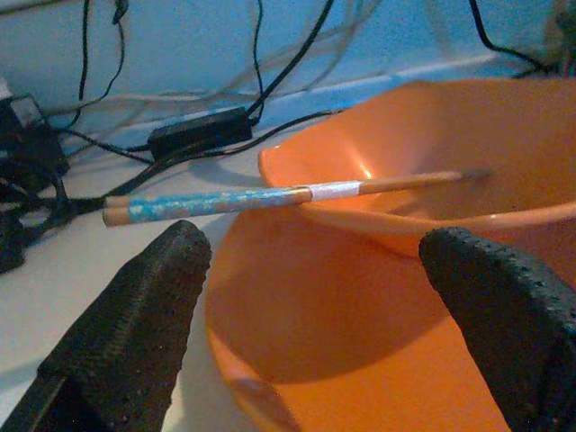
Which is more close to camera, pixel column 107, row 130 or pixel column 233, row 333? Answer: Pixel column 233, row 333.
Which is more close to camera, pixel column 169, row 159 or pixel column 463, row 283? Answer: Pixel column 463, row 283.
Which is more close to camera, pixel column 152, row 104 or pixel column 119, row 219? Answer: Pixel column 119, row 219.
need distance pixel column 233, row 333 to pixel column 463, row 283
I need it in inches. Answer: 4.5 inches.
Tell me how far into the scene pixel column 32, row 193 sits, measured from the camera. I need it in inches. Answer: 16.4 inches.
